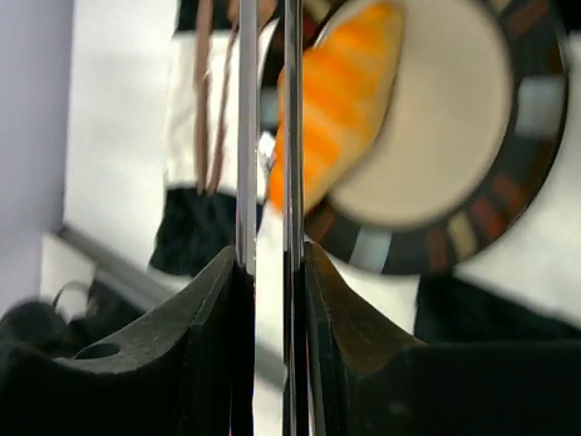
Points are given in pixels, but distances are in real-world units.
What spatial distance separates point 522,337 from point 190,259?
310mm

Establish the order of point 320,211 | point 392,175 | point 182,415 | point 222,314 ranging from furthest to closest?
1. point 320,211
2. point 392,175
3. point 222,314
4. point 182,415

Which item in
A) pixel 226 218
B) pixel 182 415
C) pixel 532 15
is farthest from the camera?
pixel 226 218

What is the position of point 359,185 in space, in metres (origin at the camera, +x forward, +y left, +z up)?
(0.338, -0.047, 0.023)

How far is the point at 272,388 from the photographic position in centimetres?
43.1

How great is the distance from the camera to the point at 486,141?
0.27 m

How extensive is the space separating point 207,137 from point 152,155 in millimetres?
115

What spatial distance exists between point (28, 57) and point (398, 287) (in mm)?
654

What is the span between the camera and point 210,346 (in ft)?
0.29

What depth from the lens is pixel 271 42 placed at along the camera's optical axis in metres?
0.37

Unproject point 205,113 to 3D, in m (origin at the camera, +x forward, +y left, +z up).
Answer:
(0.461, 0.080, 0.098)

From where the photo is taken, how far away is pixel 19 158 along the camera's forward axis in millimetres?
736

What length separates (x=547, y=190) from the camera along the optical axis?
256 millimetres

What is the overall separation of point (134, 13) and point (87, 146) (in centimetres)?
20.3

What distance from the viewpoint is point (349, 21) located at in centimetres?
30.3

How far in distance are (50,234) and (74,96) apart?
0.753 ft

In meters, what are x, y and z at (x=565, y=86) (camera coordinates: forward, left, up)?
(0.228, -0.129, 0.062)

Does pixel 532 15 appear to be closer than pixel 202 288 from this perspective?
No

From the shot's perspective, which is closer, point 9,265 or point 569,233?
point 569,233

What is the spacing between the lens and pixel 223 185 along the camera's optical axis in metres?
0.45

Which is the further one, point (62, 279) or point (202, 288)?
point (62, 279)

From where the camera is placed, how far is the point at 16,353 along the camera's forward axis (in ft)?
0.12

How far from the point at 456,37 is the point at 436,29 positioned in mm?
15
